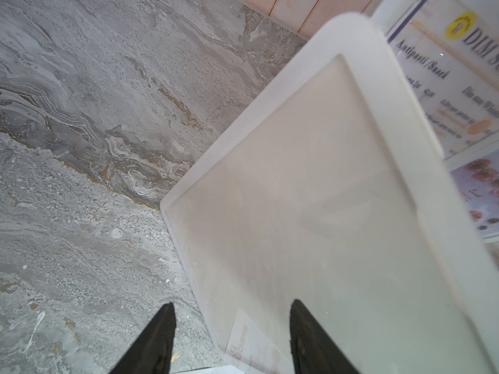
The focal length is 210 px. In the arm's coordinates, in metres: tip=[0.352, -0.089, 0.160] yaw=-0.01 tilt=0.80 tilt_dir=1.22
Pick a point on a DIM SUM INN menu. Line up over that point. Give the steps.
DIM SUM INN menu: pixel (469, 68)
Spot straight below the gripper: (190, 278)
Gap right in the image ≈ 0.150 m
Gap up in the image ≈ 0.134 m
Image right, in the arm's axes = (cos(yaw), sin(yaw)) = (cos(-0.01), sin(-0.01)) = (1.000, -0.010)
Image up, in the arm's axes = (-sin(yaw), cos(yaw)) = (0.010, 1.000)
Move = gap right × image right + gap up × image up = 0.150 × (1.000, -0.010) + 0.134 × (0.010, 1.000) = (0.151, 0.133) m
Target = tip + move = (0.352, -0.089) + (0.151, 0.133) = (0.503, 0.044) m
Length of the move = √(0.151² + 0.133²) = 0.201 m
Lined up before moving (within 0.02 m)? 0.201 ≥ 0.02, so no
